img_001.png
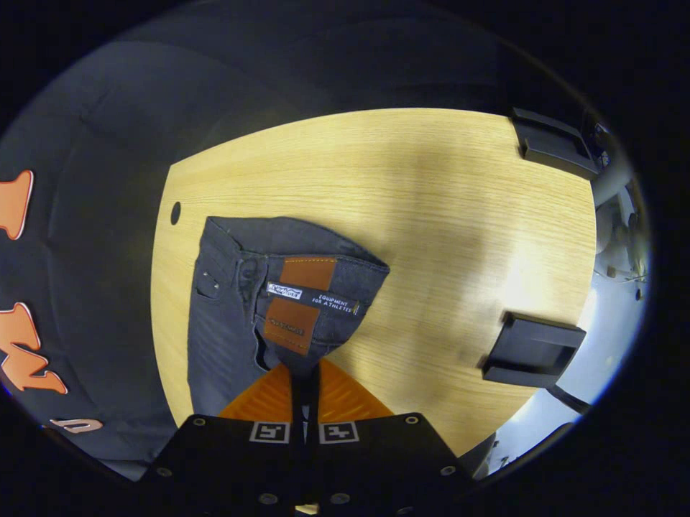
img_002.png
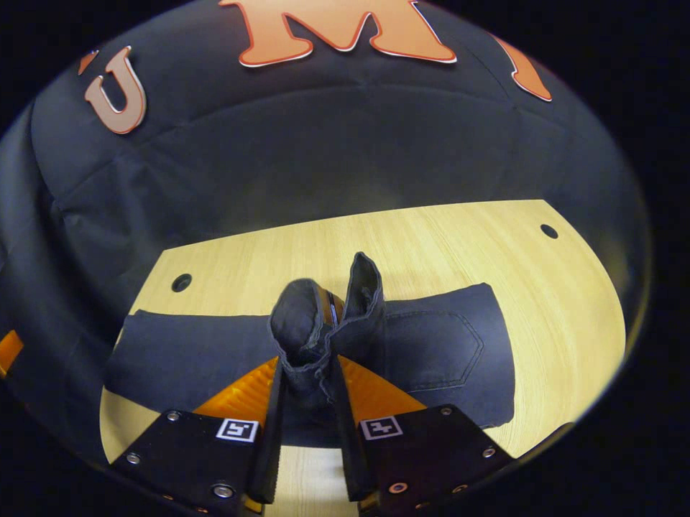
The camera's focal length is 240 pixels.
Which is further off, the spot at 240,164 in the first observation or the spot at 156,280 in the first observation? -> spot at 156,280 in the first observation
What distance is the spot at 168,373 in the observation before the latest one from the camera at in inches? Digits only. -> 17.1
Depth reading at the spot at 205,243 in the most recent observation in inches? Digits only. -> 20.7
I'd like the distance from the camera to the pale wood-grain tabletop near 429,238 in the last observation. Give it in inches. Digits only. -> 17.5
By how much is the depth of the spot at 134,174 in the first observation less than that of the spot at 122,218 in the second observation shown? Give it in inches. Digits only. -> 2.5
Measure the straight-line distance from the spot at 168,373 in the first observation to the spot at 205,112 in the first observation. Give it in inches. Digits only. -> 32.9
